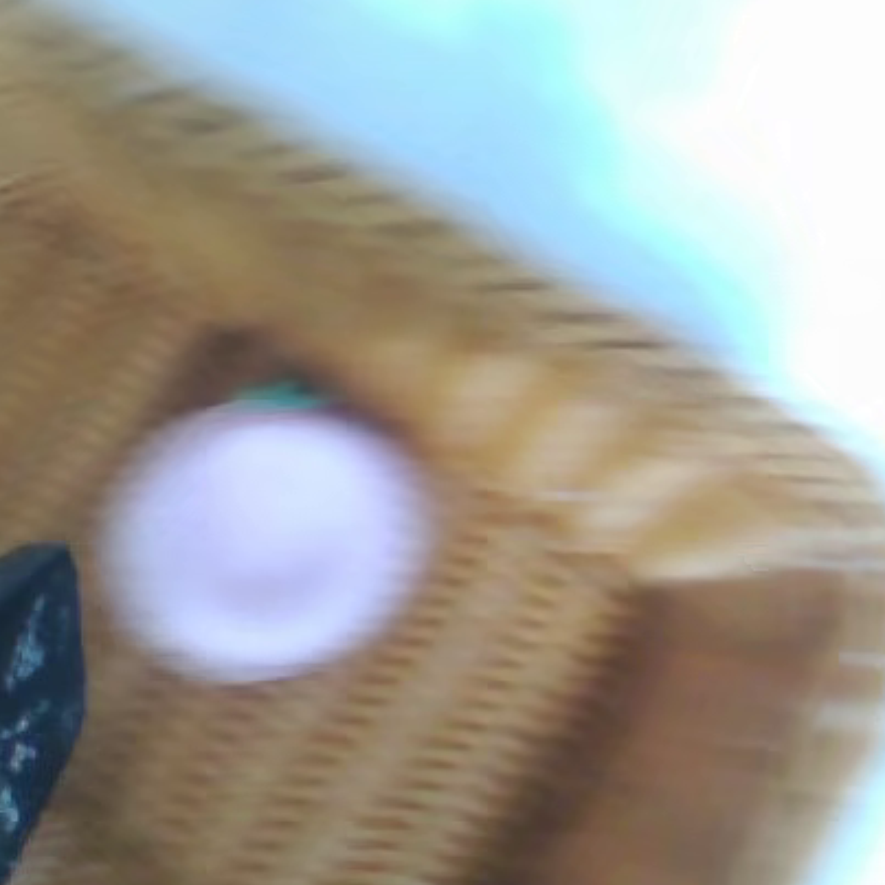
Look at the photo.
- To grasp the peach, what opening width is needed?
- 6.8cm.
